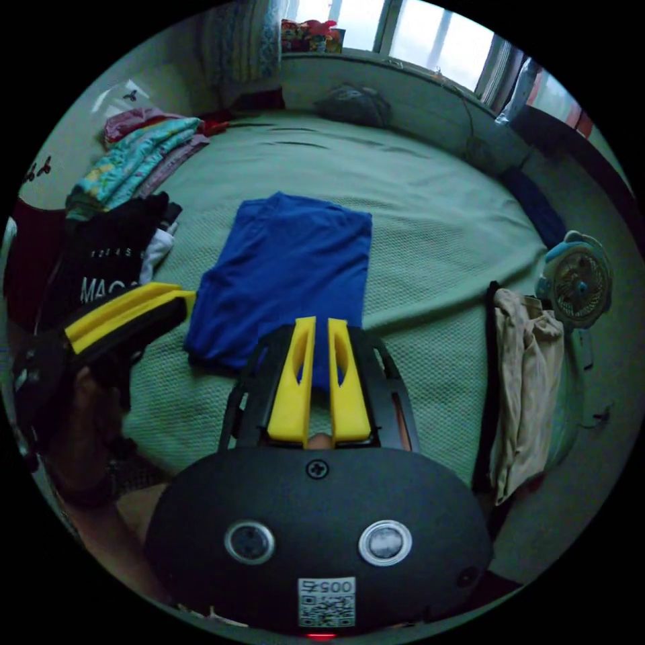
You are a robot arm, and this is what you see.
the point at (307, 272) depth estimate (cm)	29.5
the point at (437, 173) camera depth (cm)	54.6
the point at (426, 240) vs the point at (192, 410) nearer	point at (192, 410)
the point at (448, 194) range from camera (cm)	48.1
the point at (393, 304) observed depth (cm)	30.8
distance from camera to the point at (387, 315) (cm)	28.8
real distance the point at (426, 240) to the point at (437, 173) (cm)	54.4
